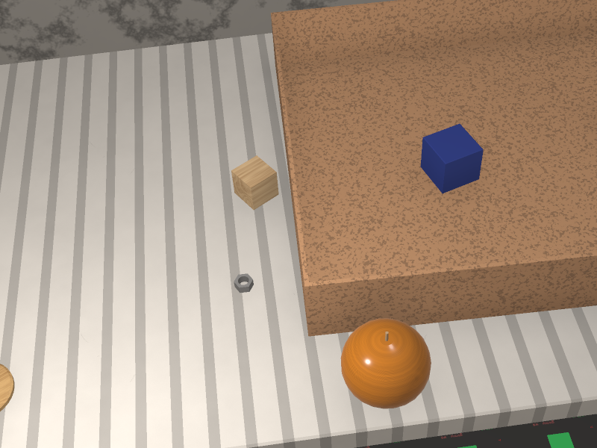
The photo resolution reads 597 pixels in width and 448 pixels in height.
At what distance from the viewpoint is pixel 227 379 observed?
0.788 meters

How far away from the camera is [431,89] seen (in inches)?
40.50

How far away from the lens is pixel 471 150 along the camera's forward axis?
0.896 meters

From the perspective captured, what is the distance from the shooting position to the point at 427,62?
3.485 ft

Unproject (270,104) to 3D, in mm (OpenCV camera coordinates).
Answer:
(-33, -139, 1031)

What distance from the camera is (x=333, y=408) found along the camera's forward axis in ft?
2.503

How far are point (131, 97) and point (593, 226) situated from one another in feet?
1.777

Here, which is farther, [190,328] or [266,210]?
[266,210]

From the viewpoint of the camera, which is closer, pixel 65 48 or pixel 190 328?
pixel 190 328

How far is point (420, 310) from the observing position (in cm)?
80.0

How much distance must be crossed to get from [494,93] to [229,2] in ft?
1.369

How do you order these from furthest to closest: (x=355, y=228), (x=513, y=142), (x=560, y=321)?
(x=513, y=142) > (x=355, y=228) > (x=560, y=321)

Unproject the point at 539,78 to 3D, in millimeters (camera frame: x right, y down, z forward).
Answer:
(280, -170, 1033)

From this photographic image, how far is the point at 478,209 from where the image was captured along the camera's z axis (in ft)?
2.960

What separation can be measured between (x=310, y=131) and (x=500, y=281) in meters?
0.310

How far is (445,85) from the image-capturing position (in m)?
1.033

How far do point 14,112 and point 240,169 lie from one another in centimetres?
31.3
